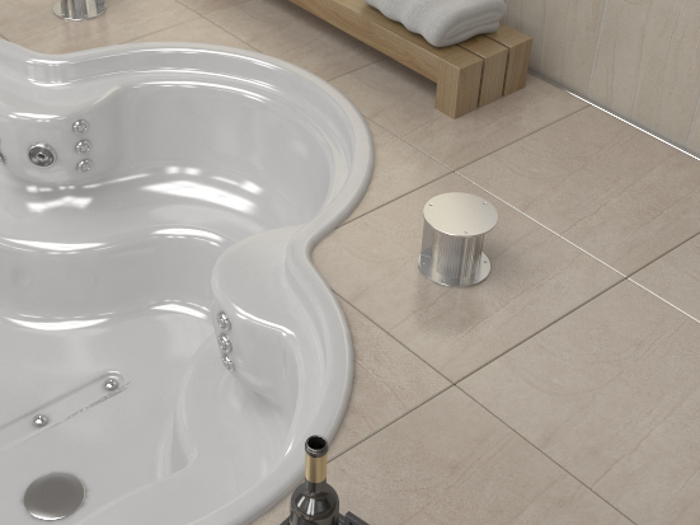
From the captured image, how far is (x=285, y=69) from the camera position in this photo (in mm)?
2939

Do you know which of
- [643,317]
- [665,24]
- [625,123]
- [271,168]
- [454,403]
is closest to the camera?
[454,403]

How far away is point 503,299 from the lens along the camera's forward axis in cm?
227

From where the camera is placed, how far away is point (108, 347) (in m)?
3.04

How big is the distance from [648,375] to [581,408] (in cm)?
17

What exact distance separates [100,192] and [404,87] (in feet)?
2.91

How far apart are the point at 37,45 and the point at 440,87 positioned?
1101 mm

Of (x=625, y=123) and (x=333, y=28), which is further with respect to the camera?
(x=333, y=28)

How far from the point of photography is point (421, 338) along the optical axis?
2.16 meters

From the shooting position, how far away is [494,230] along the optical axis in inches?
96.4

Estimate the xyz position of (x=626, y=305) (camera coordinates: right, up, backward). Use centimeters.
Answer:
(55, -9, -226)

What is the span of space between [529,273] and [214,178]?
1145 millimetres

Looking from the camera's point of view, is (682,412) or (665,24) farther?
(665,24)

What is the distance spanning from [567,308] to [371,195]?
53cm

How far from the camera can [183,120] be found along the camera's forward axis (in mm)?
3077

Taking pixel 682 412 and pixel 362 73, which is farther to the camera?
pixel 362 73

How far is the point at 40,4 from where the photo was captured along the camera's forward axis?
323cm

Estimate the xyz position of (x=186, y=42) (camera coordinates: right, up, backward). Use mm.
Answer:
(-440, 589, -3033)

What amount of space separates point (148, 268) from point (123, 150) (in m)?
0.33

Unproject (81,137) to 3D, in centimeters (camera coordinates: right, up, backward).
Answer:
(-70, 32, -292)

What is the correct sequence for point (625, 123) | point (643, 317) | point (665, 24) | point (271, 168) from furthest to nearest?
point (271, 168)
point (625, 123)
point (665, 24)
point (643, 317)

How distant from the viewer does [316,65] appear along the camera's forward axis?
9.84 ft

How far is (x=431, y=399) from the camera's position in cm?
203
